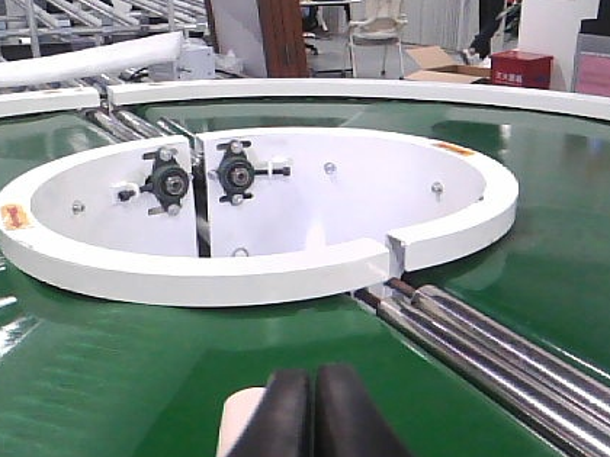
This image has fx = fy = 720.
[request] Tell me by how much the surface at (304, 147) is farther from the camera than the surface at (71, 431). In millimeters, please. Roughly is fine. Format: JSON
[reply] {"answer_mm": 700}
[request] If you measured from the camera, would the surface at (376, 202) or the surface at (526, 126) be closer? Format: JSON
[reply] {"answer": "surface at (376, 202)"}
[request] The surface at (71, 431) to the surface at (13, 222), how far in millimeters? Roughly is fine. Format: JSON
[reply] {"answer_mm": 350}
